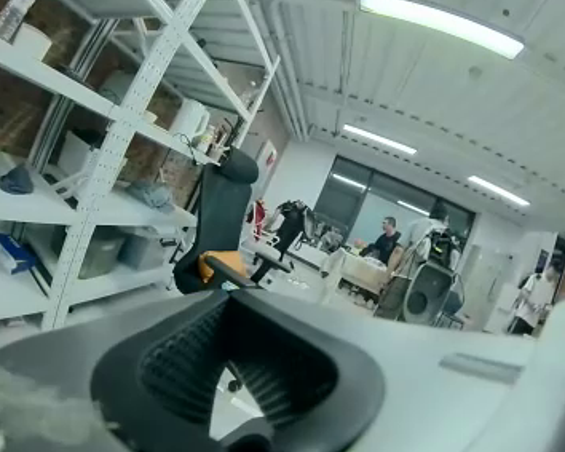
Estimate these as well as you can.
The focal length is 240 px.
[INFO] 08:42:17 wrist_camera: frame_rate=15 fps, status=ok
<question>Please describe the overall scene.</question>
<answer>The photo shows a bright indoor workspace, seen at a tilt, with white metal shelving on the left and long lights on the ceiling. A black chair stands near the shelves, and people are visible in the background. A dark gripper part occupies the foreground.</answer>
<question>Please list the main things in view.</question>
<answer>Shelves, storage bins, chairs, people, ceiling lights and a window.</answer>
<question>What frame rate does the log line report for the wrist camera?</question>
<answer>The log line reports a frame rate of 15 fps.</answer>
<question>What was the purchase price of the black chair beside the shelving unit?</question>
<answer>The photo cannot tell.</answer>
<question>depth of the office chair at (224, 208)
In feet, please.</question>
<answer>4.1</answer>
